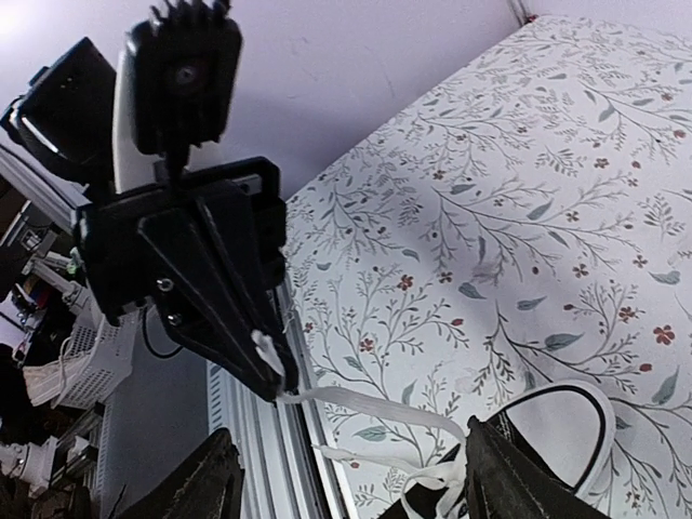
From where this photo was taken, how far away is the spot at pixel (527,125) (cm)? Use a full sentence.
The distance between the lens and the spot at pixel (527,125) is 41.6 cm.
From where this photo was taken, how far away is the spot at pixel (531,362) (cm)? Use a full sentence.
The distance between the lens and the spot at pixel (531,362) is 25.4 cm.
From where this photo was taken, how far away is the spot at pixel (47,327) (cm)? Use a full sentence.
The distance between the lens and the spot at pixel (47,327) is 265.2 cm.
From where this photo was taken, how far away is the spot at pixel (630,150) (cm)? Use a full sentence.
The distance between the lens and the spot at pixel (630,150) is 29.7 cm.
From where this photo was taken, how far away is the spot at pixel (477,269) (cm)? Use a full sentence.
The distance between the lens and the spot at pixel (477,269) is 33.9 cm.
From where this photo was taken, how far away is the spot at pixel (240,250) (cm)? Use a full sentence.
The distance between the lens and the spot at pixel (240,250) is 13.1 cm.
